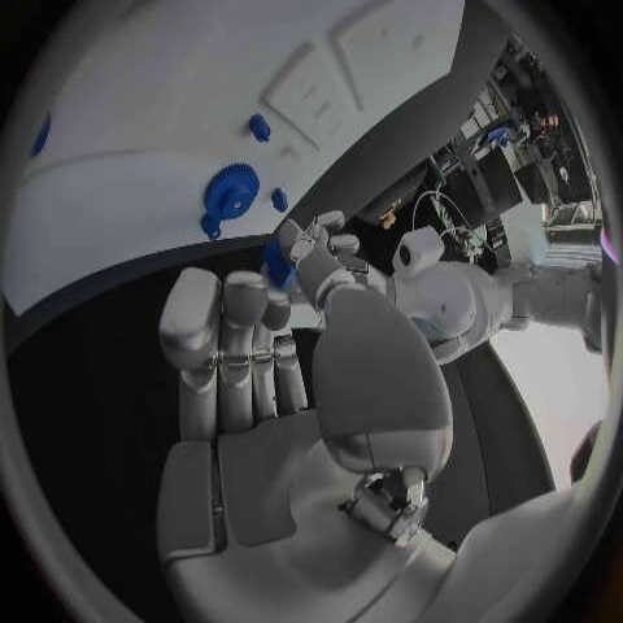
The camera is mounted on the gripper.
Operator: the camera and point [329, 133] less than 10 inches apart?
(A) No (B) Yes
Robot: (B)
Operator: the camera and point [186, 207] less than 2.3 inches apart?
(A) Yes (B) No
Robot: (B)
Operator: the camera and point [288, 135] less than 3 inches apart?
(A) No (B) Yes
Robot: (A)
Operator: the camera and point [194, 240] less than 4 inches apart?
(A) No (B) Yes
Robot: (A)
